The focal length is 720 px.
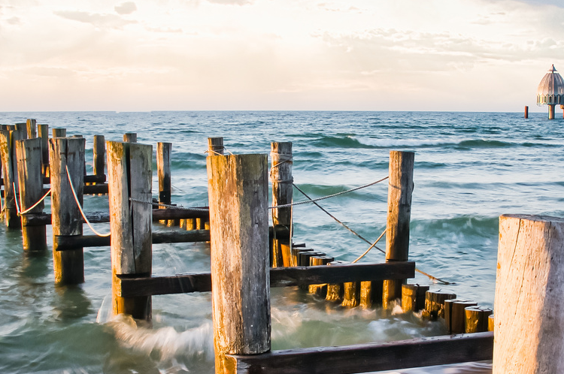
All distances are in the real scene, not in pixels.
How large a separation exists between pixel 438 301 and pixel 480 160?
87.4 ft

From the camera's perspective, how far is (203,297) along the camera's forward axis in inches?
366

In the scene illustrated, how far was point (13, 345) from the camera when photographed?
7307 mm

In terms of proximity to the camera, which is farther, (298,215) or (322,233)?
(298,215)

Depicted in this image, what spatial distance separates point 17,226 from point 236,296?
10.0 m

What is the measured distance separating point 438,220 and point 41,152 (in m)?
8.74

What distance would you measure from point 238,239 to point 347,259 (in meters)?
7.73

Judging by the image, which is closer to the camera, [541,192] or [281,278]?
[281,278]

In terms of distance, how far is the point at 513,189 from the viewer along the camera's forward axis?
21.8m

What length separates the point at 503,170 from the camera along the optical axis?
2781 cm

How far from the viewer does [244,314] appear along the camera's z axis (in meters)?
4.10

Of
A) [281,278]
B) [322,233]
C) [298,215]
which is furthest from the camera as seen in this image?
[298,215]

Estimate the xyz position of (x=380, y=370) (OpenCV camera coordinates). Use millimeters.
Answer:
(599, 1112, 4231)

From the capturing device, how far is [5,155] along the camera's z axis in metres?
12.7

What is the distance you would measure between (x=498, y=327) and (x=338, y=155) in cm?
3259

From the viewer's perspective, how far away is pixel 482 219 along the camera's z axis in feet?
49.8

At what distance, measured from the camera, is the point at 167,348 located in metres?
6.92

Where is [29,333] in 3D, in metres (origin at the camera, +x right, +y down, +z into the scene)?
(-2.64, 1.56, 7.64)

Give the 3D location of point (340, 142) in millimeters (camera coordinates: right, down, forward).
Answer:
(3411, -2533, 41589)

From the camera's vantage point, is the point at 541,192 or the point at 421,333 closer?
the point at 421,333

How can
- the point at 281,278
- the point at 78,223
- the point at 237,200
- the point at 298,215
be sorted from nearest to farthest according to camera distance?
the point at 237,200, the point at 281,278, the point at 78,223, the point at 298,215

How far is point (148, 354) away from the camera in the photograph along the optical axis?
22.5ft

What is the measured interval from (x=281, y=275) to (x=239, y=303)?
2272 millimetres
